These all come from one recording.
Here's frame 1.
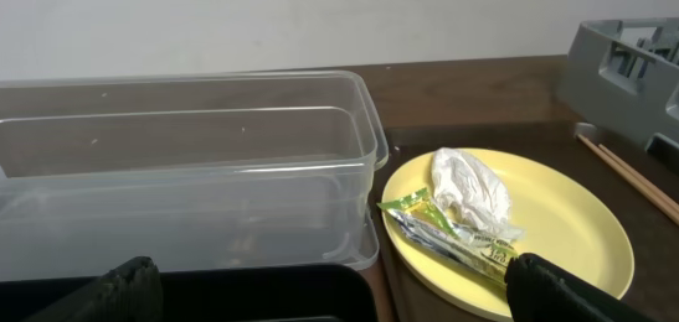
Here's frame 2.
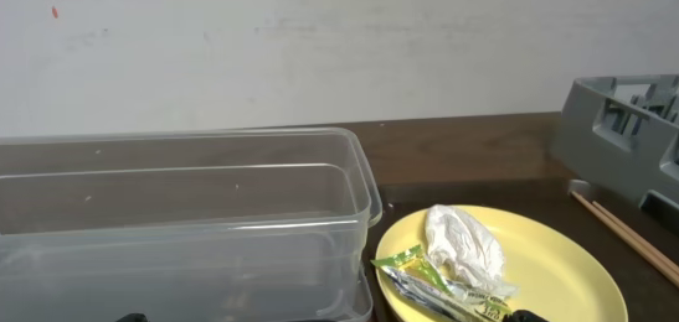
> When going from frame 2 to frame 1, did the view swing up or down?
down
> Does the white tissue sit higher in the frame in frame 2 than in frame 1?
no
